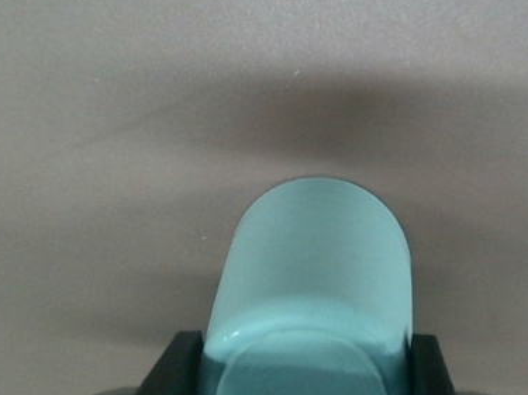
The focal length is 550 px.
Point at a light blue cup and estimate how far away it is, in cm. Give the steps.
Location: (303, 392)
Endpoints: (209, 327), (409, 337)
Size in the image = √((409 - 209)² + (337 - 327)²) = 200 px
Actual size ≈ 5.3 cm
Distance from the camera = focal length × actual size / size in the image = 550 × 5.3 / 200 = 14.6 cm
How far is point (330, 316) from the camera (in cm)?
13.5
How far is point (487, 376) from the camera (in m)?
0.23
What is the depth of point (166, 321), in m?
0.22
